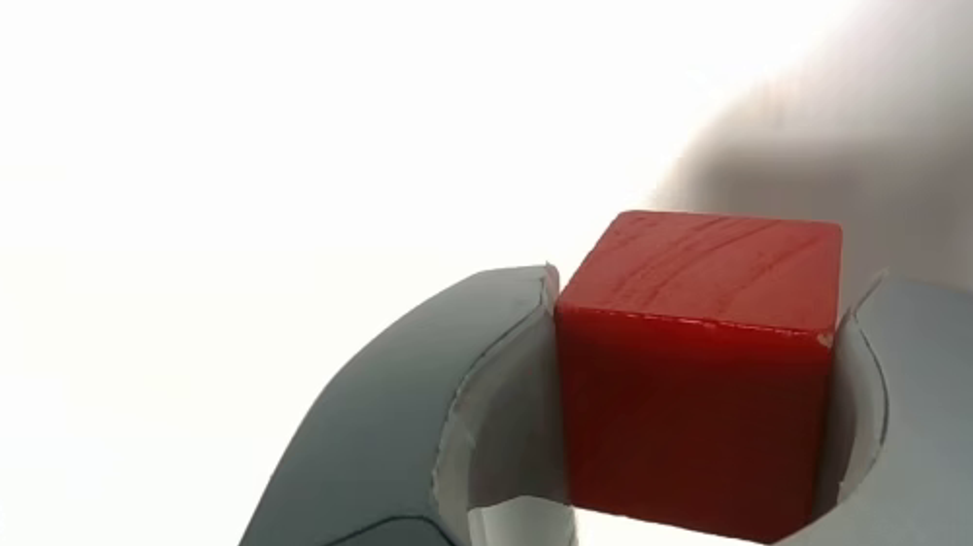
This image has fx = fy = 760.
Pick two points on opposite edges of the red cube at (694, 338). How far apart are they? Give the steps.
Real span ~ 5.2 cm
Edges: (682, 526), (703, 214)
Span in the image = sqrt((703 - 682)**2 + (526 - 214)**2) = 313 px
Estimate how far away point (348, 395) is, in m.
0.091
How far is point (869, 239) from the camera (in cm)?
19.6
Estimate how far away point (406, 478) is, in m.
0.079
